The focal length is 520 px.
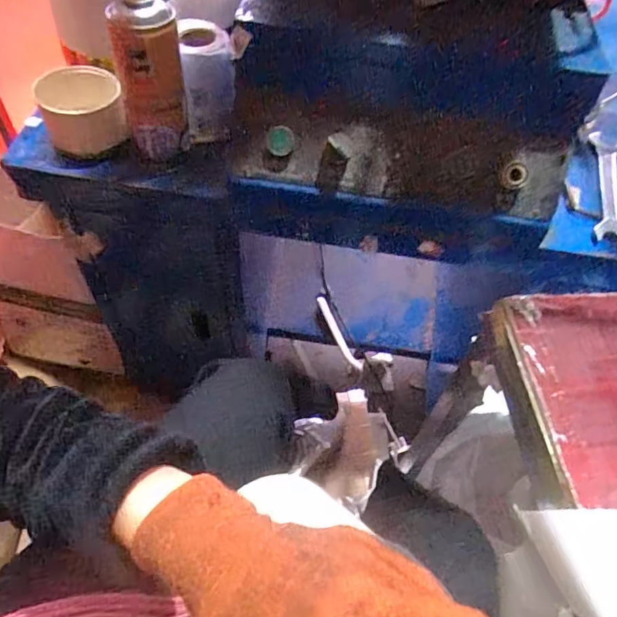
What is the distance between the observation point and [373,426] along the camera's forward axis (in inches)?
37.52

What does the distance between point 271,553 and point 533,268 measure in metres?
0.496

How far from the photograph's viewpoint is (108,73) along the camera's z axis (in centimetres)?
58.3

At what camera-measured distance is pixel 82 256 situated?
70.6cm

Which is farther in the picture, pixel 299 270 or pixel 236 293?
pixel 299 270

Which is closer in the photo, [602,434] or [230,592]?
[230,592]

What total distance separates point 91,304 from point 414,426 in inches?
27.69

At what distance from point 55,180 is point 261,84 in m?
0.256

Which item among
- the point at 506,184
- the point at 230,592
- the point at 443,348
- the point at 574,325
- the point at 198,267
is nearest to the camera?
the point at 230,592

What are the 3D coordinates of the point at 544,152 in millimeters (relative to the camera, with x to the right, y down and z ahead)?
(236, -155, 515)

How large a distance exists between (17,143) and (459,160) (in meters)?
0.500

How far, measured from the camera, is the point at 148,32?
480mm

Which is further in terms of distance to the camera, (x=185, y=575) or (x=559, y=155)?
(x=559, y=155)

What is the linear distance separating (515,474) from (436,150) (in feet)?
1.246

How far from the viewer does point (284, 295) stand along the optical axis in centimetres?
108.5

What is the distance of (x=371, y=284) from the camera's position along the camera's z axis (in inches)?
43.49

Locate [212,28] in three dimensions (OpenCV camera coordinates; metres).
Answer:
(-0.105, -0.305, 0.575)

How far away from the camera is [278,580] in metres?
0.197

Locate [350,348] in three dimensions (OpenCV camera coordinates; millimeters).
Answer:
(90, 87, 1105)

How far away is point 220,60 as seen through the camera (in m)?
0.557

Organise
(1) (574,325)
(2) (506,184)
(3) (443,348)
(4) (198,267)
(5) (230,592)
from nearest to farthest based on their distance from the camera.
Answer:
1. (5) (230,592)
2. (1) (574,325)
3. (2) (506,184)
4. (4) (198,267)
5. (3) (443,348)

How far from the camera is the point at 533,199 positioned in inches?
20.86
